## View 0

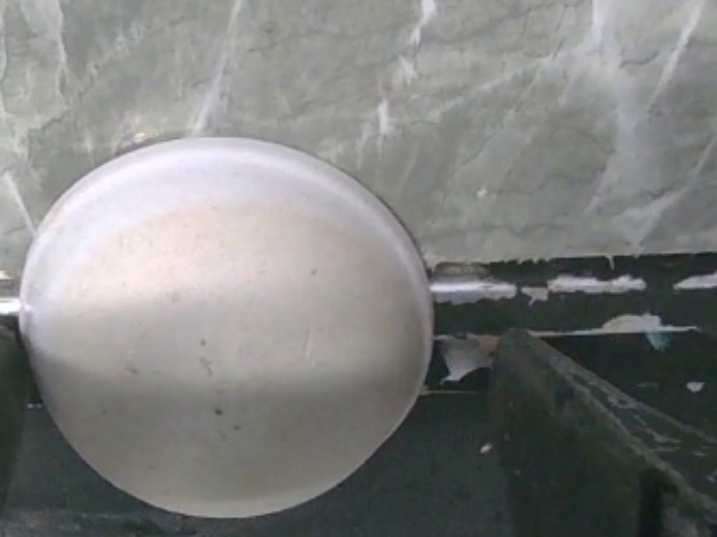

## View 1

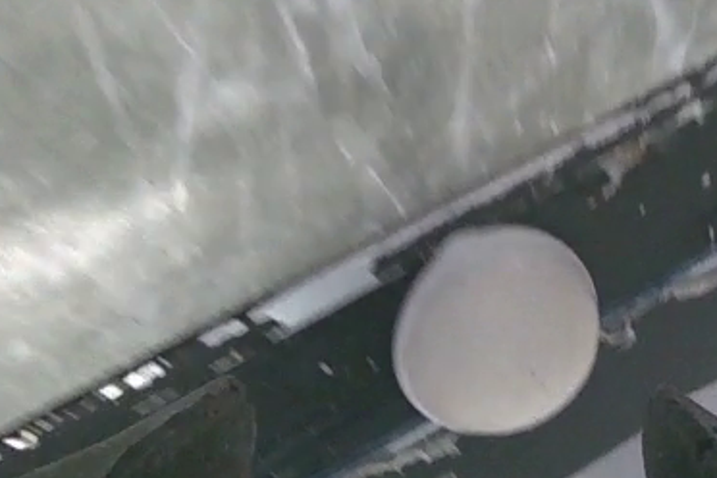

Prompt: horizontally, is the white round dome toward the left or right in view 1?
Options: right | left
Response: right

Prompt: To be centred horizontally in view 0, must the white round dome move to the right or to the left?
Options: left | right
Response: right

